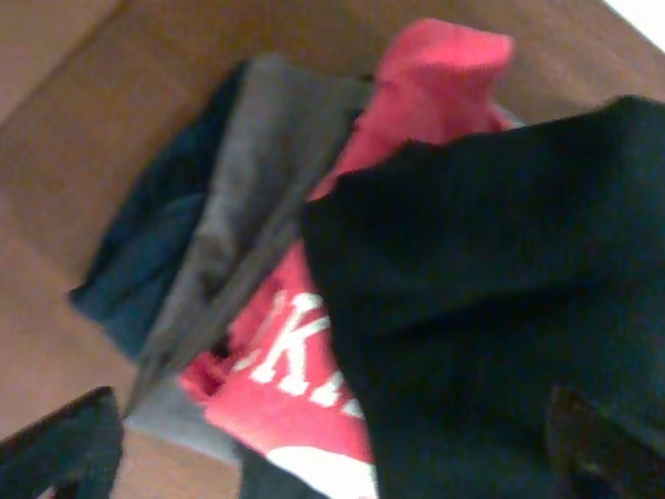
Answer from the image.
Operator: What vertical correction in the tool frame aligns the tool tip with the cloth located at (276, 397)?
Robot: Down: 0.053 meters
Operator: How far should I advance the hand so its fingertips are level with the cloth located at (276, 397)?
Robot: 0.058 meters
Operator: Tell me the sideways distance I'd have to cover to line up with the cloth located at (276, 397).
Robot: Left: 0.023 meters
